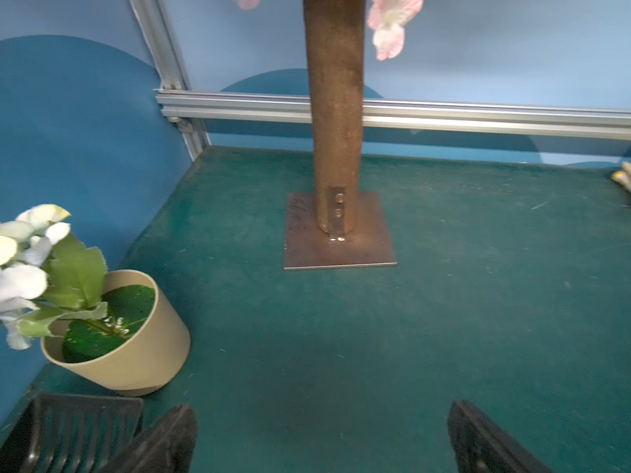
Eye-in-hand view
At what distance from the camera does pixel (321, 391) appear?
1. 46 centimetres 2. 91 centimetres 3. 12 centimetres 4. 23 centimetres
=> 4
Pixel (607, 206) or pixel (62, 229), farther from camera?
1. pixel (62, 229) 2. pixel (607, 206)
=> 2
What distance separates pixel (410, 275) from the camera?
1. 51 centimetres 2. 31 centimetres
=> 2
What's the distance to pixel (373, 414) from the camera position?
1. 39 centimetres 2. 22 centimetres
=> 2
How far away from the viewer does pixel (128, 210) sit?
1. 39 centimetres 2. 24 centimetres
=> 1
